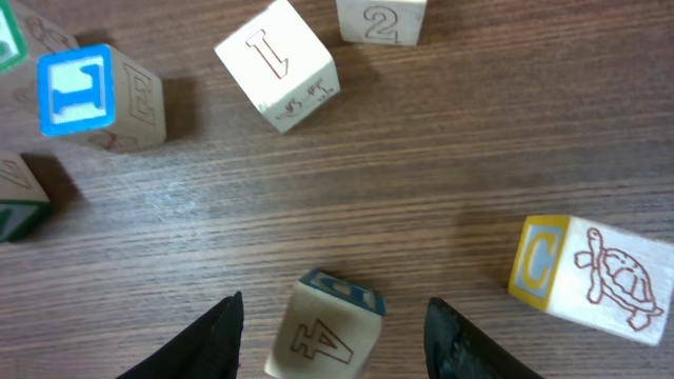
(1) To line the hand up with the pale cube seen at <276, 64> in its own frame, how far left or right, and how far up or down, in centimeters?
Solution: left by 1.9 cm, up by 6.1 cm
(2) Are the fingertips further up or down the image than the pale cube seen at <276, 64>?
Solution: down
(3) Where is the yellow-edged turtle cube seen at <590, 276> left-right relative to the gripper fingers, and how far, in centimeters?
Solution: right by 7.3 cm
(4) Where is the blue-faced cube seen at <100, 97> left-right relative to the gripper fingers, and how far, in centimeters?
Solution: left by 8.3 cm
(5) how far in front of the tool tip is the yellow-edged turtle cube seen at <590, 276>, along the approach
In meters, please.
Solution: 0.006 m
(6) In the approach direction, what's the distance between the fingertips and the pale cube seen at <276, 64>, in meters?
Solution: 0.049 m
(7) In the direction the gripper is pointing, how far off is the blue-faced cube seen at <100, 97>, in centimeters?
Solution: 5.1 cm
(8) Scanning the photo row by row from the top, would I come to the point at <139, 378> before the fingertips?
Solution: no
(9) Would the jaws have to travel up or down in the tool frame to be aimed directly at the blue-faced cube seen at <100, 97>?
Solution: up
